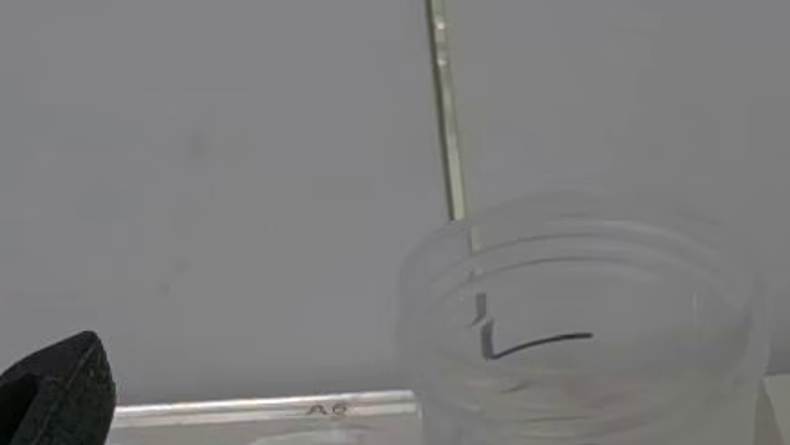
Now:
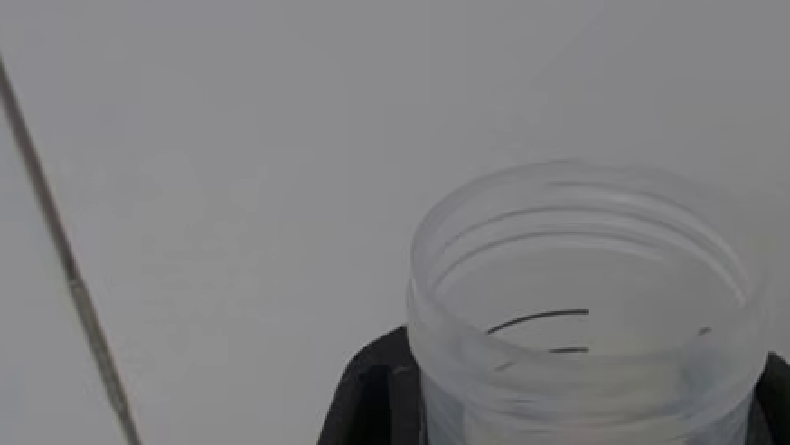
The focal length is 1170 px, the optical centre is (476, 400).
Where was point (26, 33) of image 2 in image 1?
out of view
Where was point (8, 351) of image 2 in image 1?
out of view
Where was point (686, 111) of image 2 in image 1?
out of view
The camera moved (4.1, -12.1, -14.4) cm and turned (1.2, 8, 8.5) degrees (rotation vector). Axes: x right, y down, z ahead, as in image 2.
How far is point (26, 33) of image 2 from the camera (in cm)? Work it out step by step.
Match in image 1: out of view, so can't triangulate
Depth by eye ~ 28.1 cm
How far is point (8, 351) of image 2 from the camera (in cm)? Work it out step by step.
Match in image 1: out of view, so can't triangulate
Depth by eye ~ 33.0 cm
